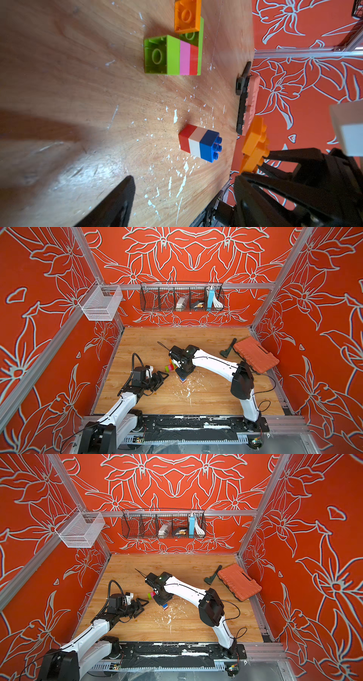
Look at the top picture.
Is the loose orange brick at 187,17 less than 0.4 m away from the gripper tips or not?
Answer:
Yes
